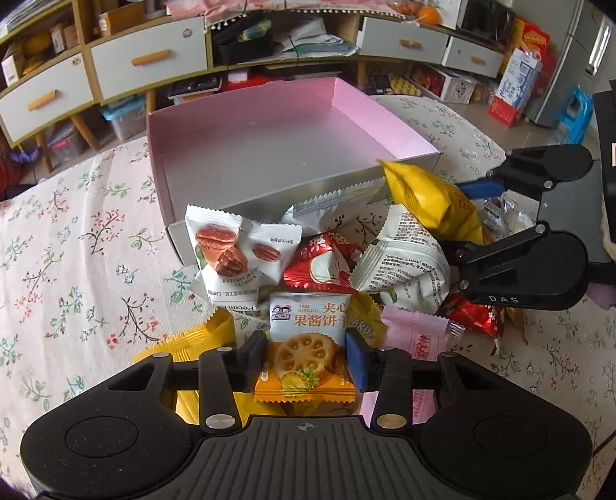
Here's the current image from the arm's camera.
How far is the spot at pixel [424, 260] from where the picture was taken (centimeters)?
16.3 centimeters
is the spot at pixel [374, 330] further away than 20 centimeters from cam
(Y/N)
N
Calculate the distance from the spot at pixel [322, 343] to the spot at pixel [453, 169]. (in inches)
11.8 inches
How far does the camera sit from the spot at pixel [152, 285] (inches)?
8.0 inches
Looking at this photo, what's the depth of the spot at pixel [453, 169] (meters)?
0.324 meters
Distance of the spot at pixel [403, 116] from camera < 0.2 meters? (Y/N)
N
